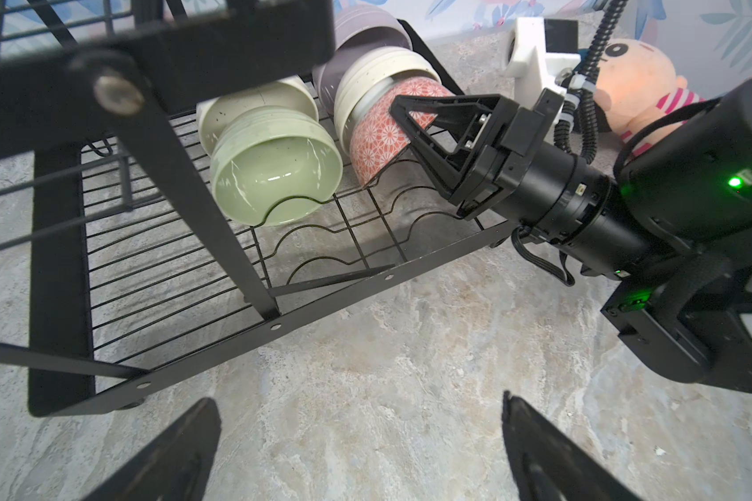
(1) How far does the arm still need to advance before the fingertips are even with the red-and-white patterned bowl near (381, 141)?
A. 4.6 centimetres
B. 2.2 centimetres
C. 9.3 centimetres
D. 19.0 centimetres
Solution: D
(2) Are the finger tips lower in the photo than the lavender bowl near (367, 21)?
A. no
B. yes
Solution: B
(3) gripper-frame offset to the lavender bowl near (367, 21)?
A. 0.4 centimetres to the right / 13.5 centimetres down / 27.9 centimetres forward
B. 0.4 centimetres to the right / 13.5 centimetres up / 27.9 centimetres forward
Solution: B
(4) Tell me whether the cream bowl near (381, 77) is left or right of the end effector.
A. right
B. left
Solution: A
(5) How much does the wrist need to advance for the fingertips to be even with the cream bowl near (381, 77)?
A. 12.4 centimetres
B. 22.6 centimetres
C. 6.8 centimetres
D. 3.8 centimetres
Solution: B
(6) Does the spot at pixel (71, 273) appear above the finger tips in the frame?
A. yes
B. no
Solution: A
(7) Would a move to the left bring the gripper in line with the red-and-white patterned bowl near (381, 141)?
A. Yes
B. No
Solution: B
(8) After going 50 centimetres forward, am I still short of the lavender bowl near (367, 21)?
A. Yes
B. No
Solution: B
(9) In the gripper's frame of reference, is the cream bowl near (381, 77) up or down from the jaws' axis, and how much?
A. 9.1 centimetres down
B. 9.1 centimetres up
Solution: B
